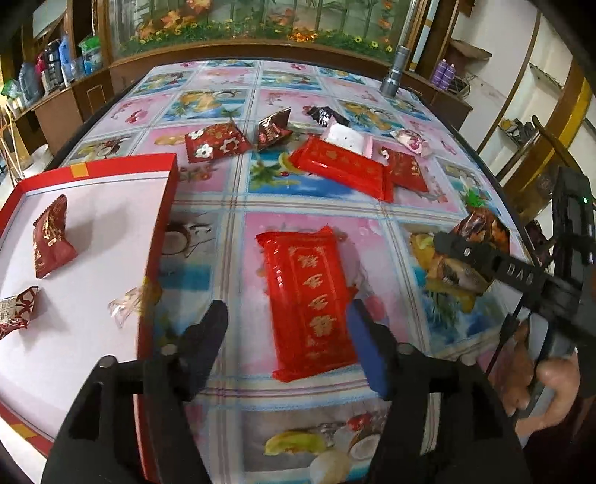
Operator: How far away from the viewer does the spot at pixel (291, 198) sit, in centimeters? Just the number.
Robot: 20.5
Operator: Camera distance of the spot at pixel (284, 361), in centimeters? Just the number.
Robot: 12.2
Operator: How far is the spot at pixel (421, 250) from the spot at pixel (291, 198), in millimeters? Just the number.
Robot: 134
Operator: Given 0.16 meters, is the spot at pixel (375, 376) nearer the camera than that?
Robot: Yes.
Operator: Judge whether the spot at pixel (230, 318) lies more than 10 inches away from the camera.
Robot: No.
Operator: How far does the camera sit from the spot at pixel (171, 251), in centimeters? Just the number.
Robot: 16.0
